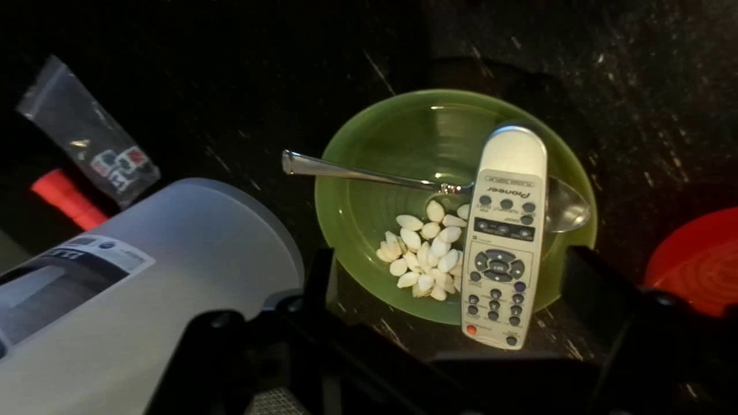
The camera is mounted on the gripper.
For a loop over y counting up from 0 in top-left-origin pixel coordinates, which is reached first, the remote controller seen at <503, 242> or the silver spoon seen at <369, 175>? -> The silver spoon.
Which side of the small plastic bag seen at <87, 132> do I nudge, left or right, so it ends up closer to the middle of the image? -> Left.
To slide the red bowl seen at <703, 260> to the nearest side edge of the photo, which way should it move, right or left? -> Right.
